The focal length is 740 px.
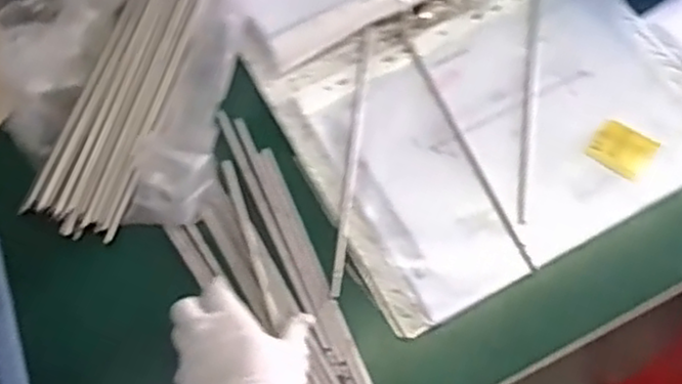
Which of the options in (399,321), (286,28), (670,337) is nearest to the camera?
(399,321)

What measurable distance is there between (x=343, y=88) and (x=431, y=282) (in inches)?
7.39

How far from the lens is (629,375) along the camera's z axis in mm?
1181

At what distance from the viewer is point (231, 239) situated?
23.59 inches

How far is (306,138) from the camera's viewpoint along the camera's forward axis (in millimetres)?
639

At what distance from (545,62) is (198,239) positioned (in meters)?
0.337

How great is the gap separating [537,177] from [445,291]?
0.410 ft

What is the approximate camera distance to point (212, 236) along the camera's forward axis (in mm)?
607

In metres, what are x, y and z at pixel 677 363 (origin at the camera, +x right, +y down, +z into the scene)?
(0.515, 0.262, 1.136)

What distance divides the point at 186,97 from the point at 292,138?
0.097 meters

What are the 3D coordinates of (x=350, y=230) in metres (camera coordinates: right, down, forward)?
(0.008, 0.032, 0.603)

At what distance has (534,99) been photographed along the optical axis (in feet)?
2.108

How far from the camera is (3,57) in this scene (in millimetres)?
607

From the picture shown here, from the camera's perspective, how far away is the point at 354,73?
654 millimetres

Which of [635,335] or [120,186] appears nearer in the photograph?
[120,186]

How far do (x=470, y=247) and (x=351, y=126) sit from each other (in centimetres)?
14.4

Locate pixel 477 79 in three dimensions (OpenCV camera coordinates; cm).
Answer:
(12.0, -9.9, 65.3)

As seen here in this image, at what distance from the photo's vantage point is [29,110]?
61.9cm

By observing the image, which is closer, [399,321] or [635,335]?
[399,321]

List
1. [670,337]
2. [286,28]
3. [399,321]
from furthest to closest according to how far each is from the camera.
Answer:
1. [670,337]
2. [286,28]
3. [399,321]

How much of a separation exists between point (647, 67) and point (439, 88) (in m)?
0.186

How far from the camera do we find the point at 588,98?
642mm
